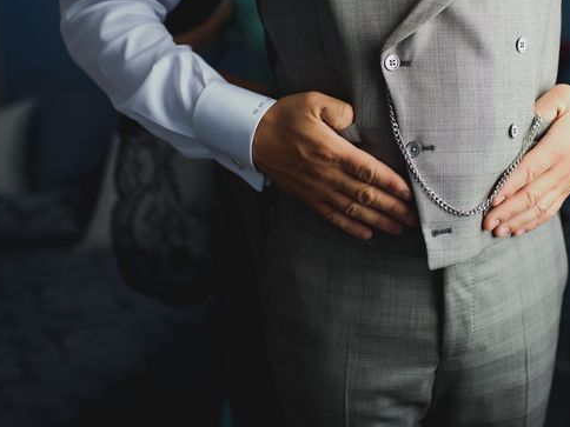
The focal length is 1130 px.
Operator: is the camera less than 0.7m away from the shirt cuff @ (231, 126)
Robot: no
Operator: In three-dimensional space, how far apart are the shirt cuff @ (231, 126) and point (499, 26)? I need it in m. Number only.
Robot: 0.271
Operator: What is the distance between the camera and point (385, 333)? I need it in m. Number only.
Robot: 1.054
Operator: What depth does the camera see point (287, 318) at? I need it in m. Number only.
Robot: 1.093
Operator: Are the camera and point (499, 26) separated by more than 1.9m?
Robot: no
